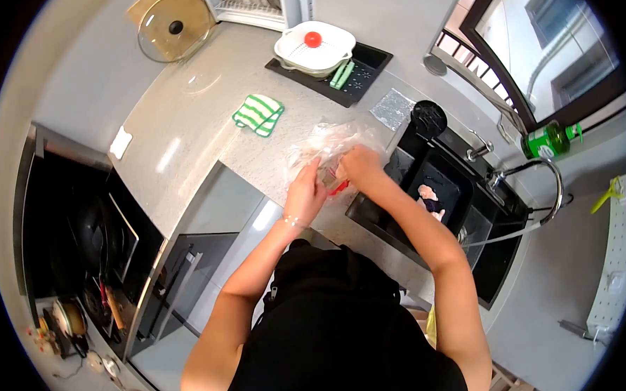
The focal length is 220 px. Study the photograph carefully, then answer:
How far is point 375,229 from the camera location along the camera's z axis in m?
0.58

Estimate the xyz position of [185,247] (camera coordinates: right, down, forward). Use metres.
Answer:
(-0.521, 0.216, 0.757)

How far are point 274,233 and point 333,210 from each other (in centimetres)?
23.7

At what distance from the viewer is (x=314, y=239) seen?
4.443 ft

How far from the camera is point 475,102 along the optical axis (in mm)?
500

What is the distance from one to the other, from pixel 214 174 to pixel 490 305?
1088 millimetres

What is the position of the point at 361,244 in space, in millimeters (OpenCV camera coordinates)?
(128, 129, 557)

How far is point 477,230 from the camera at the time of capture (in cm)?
76.4

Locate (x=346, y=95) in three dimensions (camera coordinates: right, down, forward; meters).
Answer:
(0.104, -0.317, 0.627)

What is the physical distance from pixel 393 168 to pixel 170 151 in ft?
2.71

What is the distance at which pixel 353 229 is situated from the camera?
22.53 inches

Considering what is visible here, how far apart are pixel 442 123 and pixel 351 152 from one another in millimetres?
406

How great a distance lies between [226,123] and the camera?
2.056 ft

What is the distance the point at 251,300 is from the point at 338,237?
0.29 m

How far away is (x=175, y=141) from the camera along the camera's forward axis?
61.8 cm

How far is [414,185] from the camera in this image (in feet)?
2.30

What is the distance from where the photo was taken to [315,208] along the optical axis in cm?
40.0
